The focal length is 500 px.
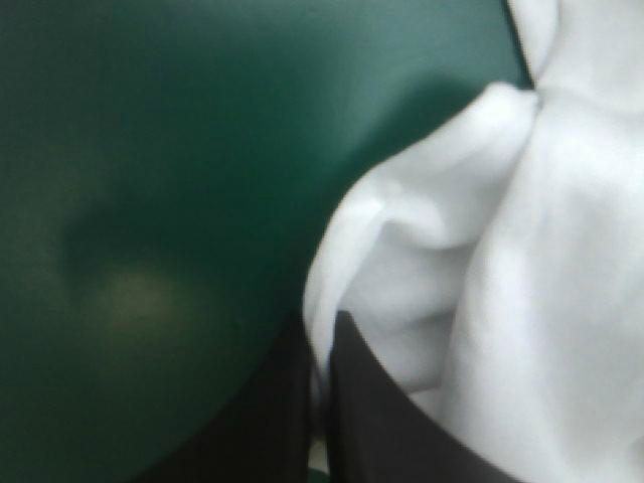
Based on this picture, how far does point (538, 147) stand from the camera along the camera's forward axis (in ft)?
0.35

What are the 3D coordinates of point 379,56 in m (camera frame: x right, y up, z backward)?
(0.012, 0.032, -0.100)

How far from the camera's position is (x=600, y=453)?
0.14 meters

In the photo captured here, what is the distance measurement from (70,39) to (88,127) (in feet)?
0.05

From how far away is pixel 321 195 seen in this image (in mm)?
109

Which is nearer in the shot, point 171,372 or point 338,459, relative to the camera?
point 338,459

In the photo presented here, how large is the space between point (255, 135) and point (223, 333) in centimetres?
4.8

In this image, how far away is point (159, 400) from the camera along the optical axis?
0.12 meters

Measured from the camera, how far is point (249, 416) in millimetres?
74

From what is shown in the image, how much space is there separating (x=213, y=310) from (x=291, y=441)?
0.175ft

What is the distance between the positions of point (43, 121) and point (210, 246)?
41 millimetres

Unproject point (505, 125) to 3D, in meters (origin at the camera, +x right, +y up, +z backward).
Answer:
(0.039, 0.019, -0.105)

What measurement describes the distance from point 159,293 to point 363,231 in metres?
0.05

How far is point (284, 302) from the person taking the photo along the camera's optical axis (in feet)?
0.38

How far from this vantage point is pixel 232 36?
97 mm

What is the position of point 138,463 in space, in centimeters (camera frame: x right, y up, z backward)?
(-4.6, -6.3, -12.9)

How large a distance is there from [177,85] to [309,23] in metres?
0.03

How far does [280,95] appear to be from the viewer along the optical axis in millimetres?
101

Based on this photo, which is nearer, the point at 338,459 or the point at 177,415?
the point at 338,459

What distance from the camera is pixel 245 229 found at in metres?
0.11
